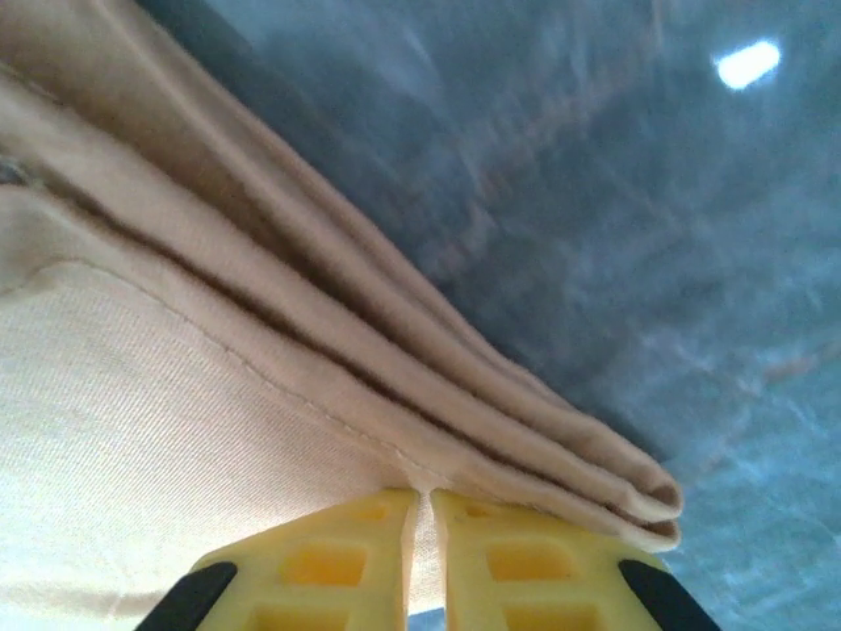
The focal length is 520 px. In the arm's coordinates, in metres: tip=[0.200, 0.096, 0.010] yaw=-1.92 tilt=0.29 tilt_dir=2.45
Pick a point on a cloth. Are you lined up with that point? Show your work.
Cloth: pixel (231, 364)
Going straight down, the gripper lands at: (427, 504)
Offset right in the image: about -0.021 m
Offset up in the image: about 0.044 m
Image right, in the arm's axes = (cos(yaw), sin(yaw)) = (cos(-1.92), sin(-1.92)) = (-0.342, -0.940)
Image up, in the arm's axes = (-sin(yaw), cos(yaw)) = (0.940, -0.342)
Move = offset right * image right + offset up * image up = -0.021 * (-0.342, -0.940) + 0.044 * (0.940, -0.342) = (0.049, 0.005) m
Target = tip + move = (0.200, 0.096) + (0.049, 0.005) = (0.249, 0.101) m
Length of the move = sqrt(0.049^2 + 0.005^2) = 0.049 m
Lined up (within 0.02 m)? 0.049 >= 0.02, so no
